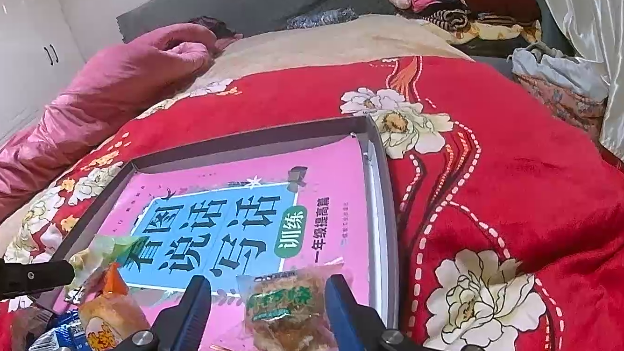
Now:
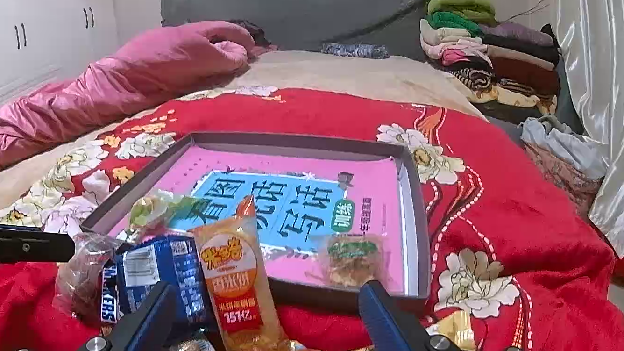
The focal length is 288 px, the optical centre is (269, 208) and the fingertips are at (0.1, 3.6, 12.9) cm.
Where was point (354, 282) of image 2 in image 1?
[282, 349]
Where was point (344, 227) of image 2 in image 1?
[291, 248]
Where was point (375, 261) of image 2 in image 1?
[310, 316]
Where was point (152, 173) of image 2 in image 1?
[94, 217]
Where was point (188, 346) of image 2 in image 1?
out of view
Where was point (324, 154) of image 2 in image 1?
[274, 148]
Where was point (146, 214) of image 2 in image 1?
[78, 273]
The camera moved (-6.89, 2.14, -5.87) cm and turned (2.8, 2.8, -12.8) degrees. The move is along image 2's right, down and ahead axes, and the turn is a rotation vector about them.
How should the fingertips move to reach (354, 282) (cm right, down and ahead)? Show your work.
Same point in image 1: (282, 349)
Lens distortion: significant, but it mostly cancels in the depth
Corrected for the turn = (282, 349) rotated by (-2.8, -2.8, 12.8) degrees = (234, 365)
Parallax in x = 234 - 354 = -120 px
Pixels from centre = 234 - 269 = -35 px
Depth = (focal length * move right - pixels from centre * move ahead) / parallax = (288 * (-6.89) - (-35) * (-5.87)) / (-120) = (-1984.32 - 205.45) / (-120) = -2189.77 / (-120) = 18.2 cm
Right of the camera: about 5.6 cm
Down from the camera: about 4.9 cm
Offset = (right, down, depth) - fingertips = (5.6, 4.9, 18.2) - (0.1, 3.6, 12.9) = (5.5, 1.3, 5.3) cm
Would closing now pinch that exact spot? no
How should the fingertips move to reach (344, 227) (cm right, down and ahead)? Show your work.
Same point in image 1: (291, 248)
Lens distortion: small
Corrected for the turn = (291, 248) rotated by (-2.8, -2.8, 12.8) degrees = (266, 265)
Parallax in x = 266 - 344 = -78 px
Pixels from centre = 266 - 269 = -3 px
Depth = (focal length * move right - pixels from centre * move ahead) / parallax = (288 * (-6.89) - (-3) * (-5.87)) / (-78) = (-1984.32 - 17.61) / (-78) = -2001.93 / (-78) = 25.7 cm
Right of the camera: about 6.8 cm
Down from the camera: about 1.8 cm
Offset = (right, down, depth) - fingertips = (6.8, 1.8, 25.7) - (0.1, 3.6, 12.9) = (6.7, -1.8, 12.8) cm
Would closing now pinch that exact spot? no
